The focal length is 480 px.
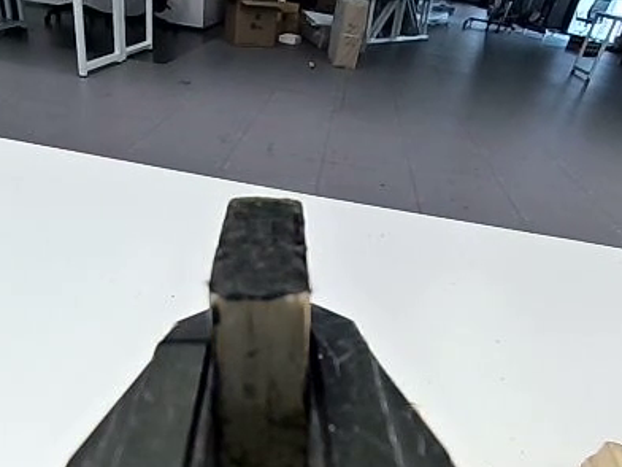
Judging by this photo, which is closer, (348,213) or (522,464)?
(522,464)

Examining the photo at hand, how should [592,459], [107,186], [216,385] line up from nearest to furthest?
[216,385] < [592,459] < [107,186]

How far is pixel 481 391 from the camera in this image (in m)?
0.278

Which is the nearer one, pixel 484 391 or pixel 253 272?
pixel 253 272

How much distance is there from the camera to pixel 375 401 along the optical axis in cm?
6.6

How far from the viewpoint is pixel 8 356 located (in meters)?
0.244

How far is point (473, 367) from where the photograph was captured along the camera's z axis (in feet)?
0.966

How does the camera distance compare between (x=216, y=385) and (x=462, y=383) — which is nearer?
(x=216, y=385)

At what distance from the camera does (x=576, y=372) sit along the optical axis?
12.16 inches

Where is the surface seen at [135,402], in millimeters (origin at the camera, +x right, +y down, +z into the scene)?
(-25, 24, 64)

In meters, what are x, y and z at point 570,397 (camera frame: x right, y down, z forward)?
(0.154, 0.098, 0.287)

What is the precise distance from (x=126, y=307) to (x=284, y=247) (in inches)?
9.94

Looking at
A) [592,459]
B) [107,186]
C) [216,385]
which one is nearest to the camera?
[216,385]

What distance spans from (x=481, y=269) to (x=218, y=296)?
36.6cm

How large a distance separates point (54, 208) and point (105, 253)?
0.255 feet

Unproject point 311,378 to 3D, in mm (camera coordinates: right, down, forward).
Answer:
(0, 22, 69)

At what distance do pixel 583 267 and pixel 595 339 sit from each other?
0.097m

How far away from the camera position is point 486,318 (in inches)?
13.44

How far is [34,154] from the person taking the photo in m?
0.457

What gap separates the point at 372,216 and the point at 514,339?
171 millimetres

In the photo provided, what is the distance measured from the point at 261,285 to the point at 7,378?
23.6cm

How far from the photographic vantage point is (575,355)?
32.3 centimetres

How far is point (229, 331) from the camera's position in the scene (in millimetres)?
62
